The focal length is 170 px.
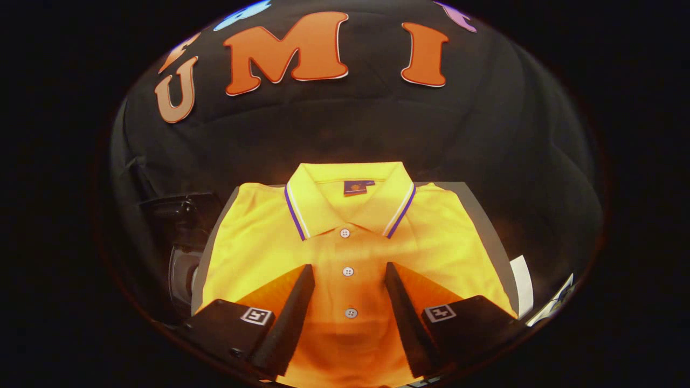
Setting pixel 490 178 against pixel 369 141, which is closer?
pixel 369 141

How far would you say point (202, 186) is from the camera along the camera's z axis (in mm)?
666

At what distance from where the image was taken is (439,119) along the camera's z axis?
54.3 cm

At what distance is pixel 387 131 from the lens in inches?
22.94

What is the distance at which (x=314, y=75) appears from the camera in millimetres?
403

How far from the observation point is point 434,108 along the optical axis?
50.8 centimetres

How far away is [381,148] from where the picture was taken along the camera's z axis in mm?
635

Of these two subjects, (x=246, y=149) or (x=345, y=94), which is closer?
(x=345, y=94)

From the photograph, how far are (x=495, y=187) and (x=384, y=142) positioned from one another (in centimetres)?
86.4

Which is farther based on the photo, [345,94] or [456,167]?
[456,167]

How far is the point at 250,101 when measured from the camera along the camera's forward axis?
43.0cm

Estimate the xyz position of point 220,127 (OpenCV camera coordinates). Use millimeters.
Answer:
(-503, -308, 474)

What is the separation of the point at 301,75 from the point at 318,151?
0.338m

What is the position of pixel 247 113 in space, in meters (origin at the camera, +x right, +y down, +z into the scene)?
(-0.363, -0.336, 0.466)

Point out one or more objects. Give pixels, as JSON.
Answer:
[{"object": "dark machine", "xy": [183, 242]}, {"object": "folded yellow polo shirt", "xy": [345, 242]}]

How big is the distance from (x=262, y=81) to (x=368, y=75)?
350mm

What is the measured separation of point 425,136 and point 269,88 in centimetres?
60.6

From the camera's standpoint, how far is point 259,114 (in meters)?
0.479
